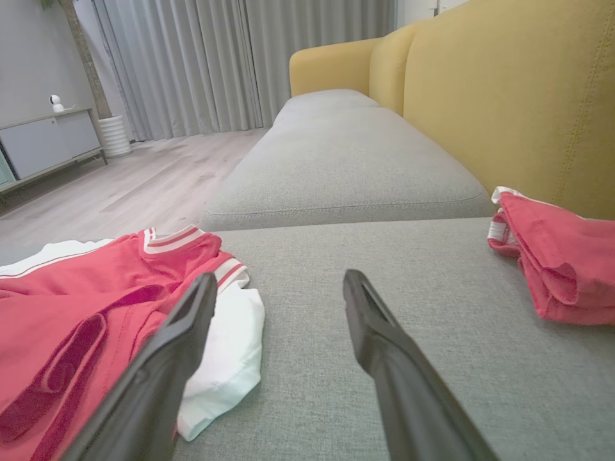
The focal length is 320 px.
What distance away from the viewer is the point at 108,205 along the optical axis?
174.7cm

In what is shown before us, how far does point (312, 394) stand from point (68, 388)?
0.14 meters

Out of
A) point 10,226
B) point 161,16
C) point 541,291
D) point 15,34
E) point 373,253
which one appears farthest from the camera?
point 161,16

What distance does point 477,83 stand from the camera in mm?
721

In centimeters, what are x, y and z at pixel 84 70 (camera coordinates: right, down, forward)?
(-202.8, -147.6, 276.5)

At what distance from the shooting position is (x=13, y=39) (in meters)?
2.23

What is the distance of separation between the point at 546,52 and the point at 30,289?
0.73 meters

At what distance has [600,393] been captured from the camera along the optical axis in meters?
0.18

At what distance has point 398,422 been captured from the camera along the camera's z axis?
6.3cm

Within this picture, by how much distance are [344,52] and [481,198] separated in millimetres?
2336

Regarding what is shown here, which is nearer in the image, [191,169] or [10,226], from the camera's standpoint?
[10,226]

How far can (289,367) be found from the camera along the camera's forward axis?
0.20 m

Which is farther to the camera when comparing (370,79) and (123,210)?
(370,79)

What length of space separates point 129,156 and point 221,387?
3380mm

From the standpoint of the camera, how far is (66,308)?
0.22 meters

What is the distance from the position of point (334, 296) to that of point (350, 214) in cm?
31.7

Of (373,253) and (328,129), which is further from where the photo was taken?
(328,129)

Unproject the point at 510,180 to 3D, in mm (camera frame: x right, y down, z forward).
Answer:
(352, -87, 589)

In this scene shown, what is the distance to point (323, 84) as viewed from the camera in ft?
8.60

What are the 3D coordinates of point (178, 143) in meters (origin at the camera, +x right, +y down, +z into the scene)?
(-1.382, -0.932, 3.339)

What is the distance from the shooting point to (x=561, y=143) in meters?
0.49

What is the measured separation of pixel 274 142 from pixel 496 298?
0.80 m

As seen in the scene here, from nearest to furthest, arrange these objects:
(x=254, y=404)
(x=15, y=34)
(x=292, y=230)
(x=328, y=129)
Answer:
(x=254, y=404) → (x=292, y=230) → (x=328, y=129) → (x=15, y=34)
